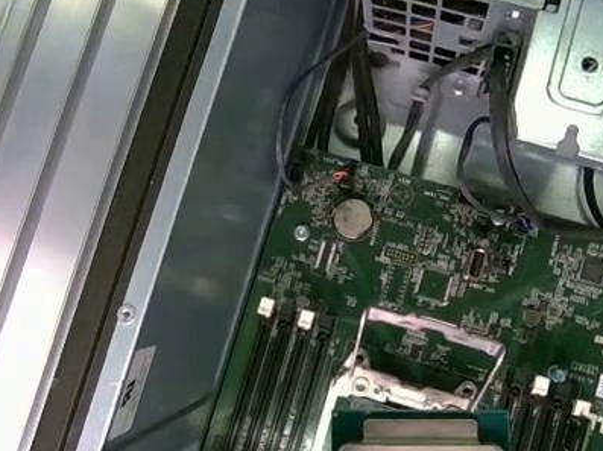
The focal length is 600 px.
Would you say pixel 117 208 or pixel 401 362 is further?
pixel 401 362

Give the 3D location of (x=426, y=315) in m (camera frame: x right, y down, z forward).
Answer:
(0.063, 0.045, 0.298)

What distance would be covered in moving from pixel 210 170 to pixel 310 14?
10.7 cm

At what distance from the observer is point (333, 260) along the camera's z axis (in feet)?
1.007

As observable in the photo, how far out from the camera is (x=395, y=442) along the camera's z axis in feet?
0.490

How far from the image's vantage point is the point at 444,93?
1.055ft

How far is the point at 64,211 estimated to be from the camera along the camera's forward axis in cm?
36.3

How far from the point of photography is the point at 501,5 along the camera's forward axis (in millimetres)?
233

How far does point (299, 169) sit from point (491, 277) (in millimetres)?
112

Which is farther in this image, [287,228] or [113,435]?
[287,228]

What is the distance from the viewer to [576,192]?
1.005ft

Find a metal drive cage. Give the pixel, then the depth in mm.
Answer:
(600, 72), 218 mm

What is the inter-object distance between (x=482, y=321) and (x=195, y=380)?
5.51 inches

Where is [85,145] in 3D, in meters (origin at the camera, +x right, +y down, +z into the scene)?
(-0.126, -0.047, 0.364)

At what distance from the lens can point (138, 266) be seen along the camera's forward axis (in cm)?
16.5

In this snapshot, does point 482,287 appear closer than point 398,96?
Yes

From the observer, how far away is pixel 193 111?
16.8 centimetres

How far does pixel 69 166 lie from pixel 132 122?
0.147ft
